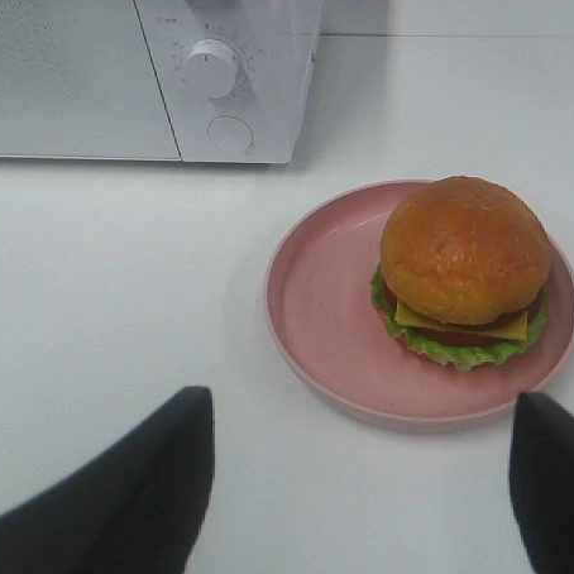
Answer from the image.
Question: right or left: where does the burger near (x=465, y=266) have to go to get to the pink plate near (x=315, y=312)?
A. left
B. right
Answer: A

Question: Would moving the gripper ahead by 18 inches leave its fingertips short of the pink plate near (x=315, y=312)?
A. No
B. Yes
Answer: A

